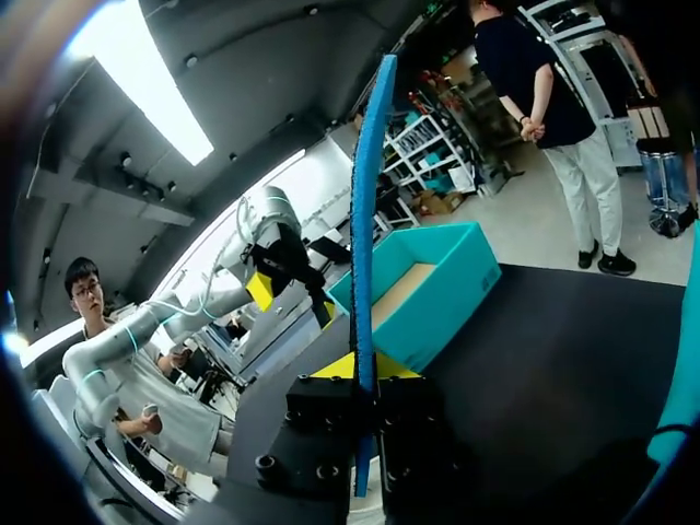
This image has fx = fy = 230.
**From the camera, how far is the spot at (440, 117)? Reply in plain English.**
From where the picture was taken, the spot at (440, 117) is about 2.415 m away.

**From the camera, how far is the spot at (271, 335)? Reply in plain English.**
From where the picture was taken, the spot at (271, 335) is about 1.293 m away.

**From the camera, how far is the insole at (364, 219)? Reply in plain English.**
From where the picture was taken, the insole at (364, 219) is about 0.075 m away.

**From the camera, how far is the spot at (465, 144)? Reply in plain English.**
From where the picture was taken, the spot at (465, 144) is about 2.556 m away.

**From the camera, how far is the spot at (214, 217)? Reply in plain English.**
From where the picture was taken, the spot at (214, 217) is about 3.953 m away.

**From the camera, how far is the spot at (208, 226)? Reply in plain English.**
From where the picture was taken, the spot at (208, 226) is about 3.888 m away.

